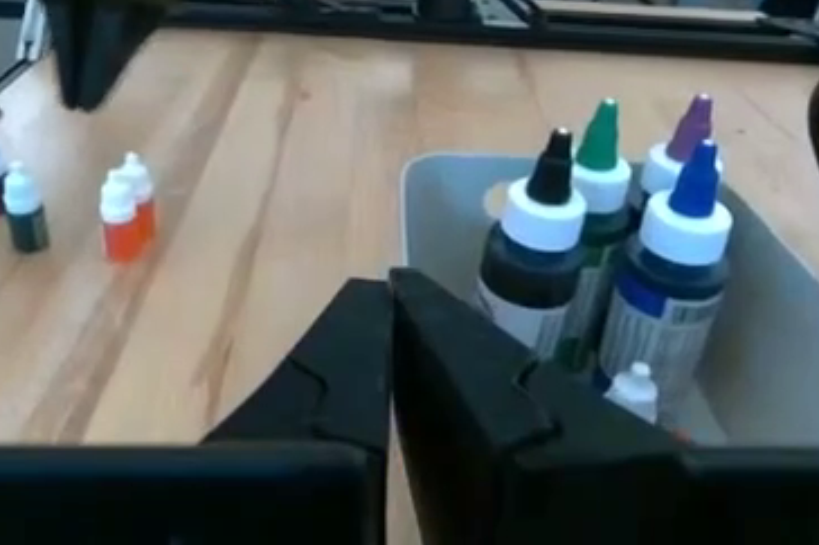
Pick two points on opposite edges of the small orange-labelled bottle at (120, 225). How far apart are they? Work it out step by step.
Physical size ≈ 4.6 cm
Edges: (114, 174), (125, 263)
Apparent size = √((125 − 114)² + (263 − 174)²) = 90 px
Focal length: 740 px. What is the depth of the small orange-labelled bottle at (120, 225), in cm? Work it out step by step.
Distance from the camera = focal length × physical size ÷ apparent size = 740 × 4.6 ÷ 90 = 37.8 cm
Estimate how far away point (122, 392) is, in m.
0.298
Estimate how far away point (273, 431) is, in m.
0.061
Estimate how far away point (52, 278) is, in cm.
36.3
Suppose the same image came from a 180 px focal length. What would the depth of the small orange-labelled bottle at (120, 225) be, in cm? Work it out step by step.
Distance from the camera = focal length × physical size ÷ apparent size = 180 × 4.6 ÷ 90 = 9.2 cm
